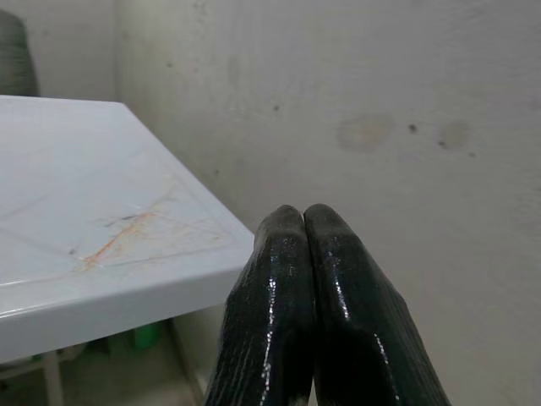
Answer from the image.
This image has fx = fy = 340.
- Give me the range from the camera to the point at (242, 230). I need it in centimeters.
- Approx. 40.3 centimetres.
- Is the point at (409, 110) nearer to the camera than the point at (261, 80), or the other way round?
- The point at (409, 110).
- What's the camera-distance offset of the point at (183, 172) beyond the point at (142, 179)? I need it in centimeters.
- Approx. 7.4 centimetres.
- The point at (58, 184) is it farther from camera than the point at (434, 114)?
- Yes.
